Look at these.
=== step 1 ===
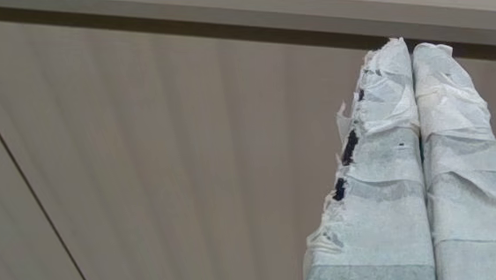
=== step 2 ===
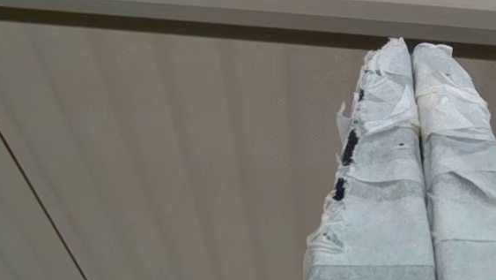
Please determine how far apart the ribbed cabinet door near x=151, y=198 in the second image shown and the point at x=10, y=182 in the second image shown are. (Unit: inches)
Just about 4.9 inches.

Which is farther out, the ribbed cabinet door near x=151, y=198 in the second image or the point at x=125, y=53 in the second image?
That's the ribbed cabinet door near x=151, y=198 in the second image.

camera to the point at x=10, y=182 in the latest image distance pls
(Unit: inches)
Looks like 21.7 inches.

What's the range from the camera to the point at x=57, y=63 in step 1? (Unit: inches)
It's 16.8 inches away.

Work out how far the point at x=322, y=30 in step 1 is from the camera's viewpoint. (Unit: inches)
Estimated at 14.4 inches.

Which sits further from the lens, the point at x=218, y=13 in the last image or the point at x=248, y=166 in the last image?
The point at x=248, y=166 in the last image, I'd say.

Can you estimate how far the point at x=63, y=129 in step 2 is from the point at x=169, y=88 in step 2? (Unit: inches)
4.2 inches or so.

